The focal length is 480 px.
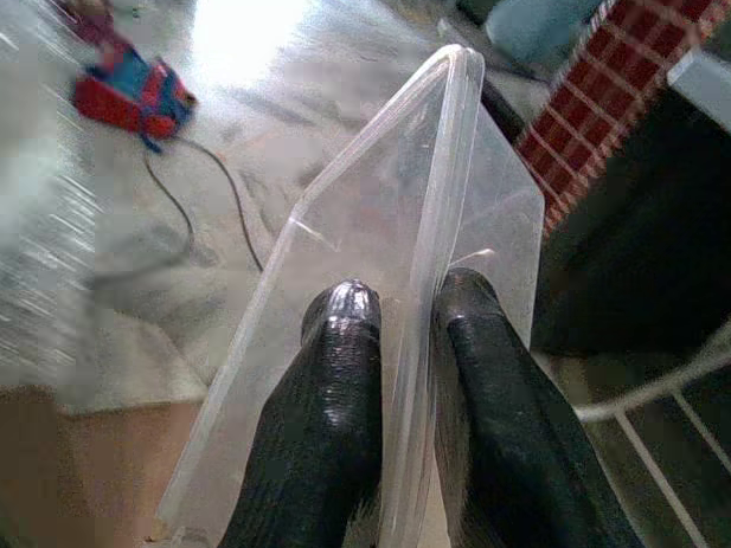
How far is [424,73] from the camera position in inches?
5.14

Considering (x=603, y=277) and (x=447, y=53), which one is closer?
(x=447, y=53)

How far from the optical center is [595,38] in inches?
27.93

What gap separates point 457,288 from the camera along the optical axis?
85 mm

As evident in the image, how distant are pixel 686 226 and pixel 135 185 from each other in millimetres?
1050

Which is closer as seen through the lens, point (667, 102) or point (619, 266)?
point (667, 102)

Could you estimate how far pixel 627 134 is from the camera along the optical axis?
680 millimetres

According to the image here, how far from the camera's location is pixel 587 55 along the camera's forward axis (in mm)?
723

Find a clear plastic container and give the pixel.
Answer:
(372, 212)

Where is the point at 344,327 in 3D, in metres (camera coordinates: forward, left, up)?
(0.073, 0.003, -0.008)

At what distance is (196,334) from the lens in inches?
32.89

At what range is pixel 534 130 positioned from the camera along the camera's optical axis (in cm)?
82.9

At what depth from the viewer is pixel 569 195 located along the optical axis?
30.51 inches

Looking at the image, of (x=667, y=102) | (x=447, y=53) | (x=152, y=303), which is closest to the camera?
(x=447, y=53)

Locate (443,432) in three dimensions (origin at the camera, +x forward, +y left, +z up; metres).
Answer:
(0.075, -0.012, -0.024)

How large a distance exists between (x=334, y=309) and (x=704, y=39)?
2.338 ft

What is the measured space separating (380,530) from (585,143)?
782 mm

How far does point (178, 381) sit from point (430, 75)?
30.13 inches
